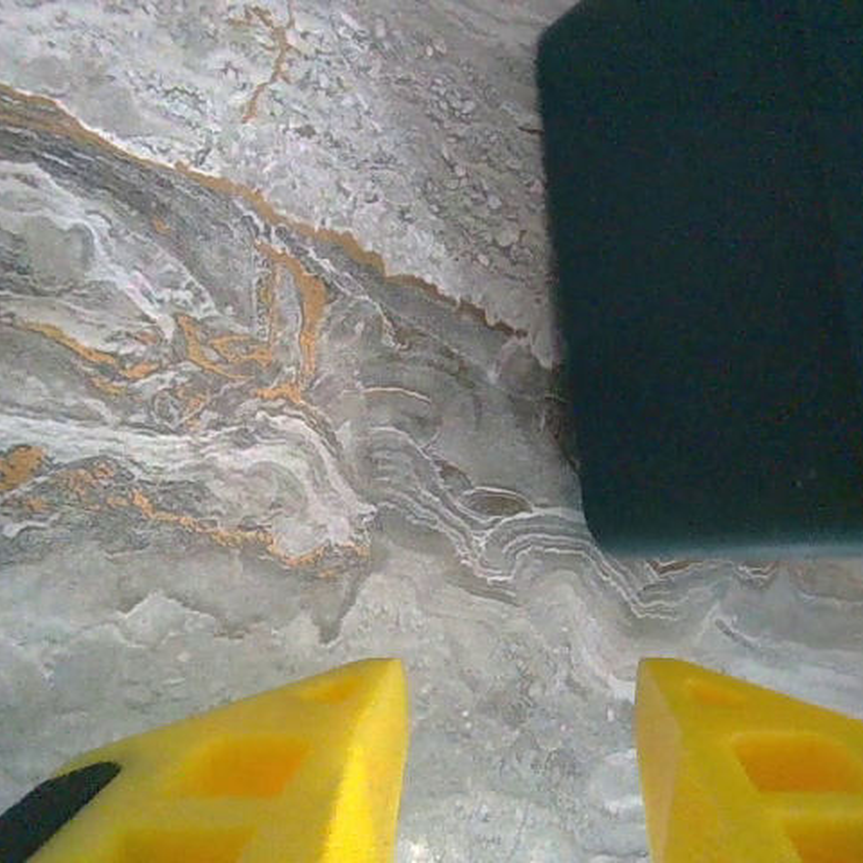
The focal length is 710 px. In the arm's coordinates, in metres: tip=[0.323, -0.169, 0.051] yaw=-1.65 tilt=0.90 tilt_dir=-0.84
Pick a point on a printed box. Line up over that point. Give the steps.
Printed box: at (736, 270)
Going straight down, the gripper lands at: (377, 663)
Offset right in the picture ≈ 0.038 m
Offset up in the picture ≈ 0.065 m
Picture right, in the arm's axes = (cos(yaw), sin(yaw)) = (cos(-1.65), sin(-1.65)) = (-0.079, -0.997)
Picture up, in the arm's axes = (-sin(yaw), cos(yaw)) = (0.997, -0.079)
Move = offset right × picture right + offset up × picture up = 0.038 × (-0.079, -0.997) + 0.065 × (0.997, -0.079) = (0.062, -0.043) m
New position = tip + move = (0.323, -0.169) + (0.062, -0.043) = (0.385, -0.212) m
Length of the move = √(0.062² + (-0.043)²) = 0.075 m
Lined up before the move (within 0.02 m)? 0.075 ≥ 0.02, so no
